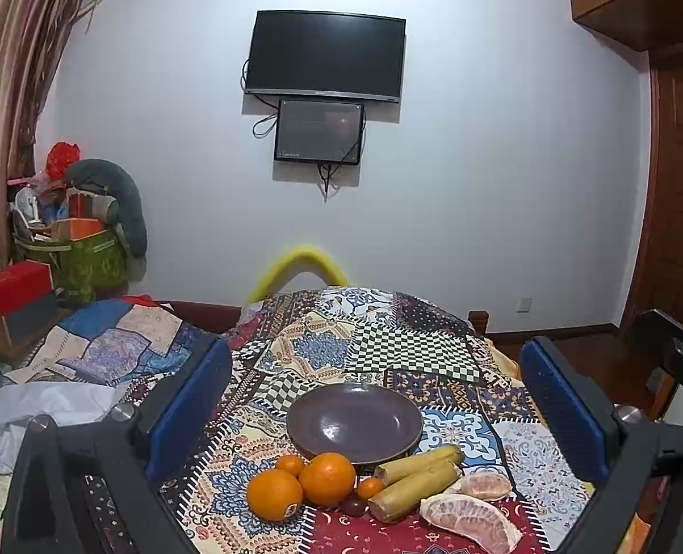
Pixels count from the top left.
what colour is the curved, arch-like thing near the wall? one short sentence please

it's bright yellow.

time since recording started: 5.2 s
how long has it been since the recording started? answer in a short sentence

it has been 5.2 s since the recording started.

Who's closer to the camera, the point at (145,93) or the point at (458,428)?

the point at (458,428)

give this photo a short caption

fruit and an empty plate on patchwork fabric

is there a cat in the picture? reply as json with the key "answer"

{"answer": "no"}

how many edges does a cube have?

12 edges

The bare plate near (354,422) vs the fruits near (328,478), which is nearer the lens?

the fruits

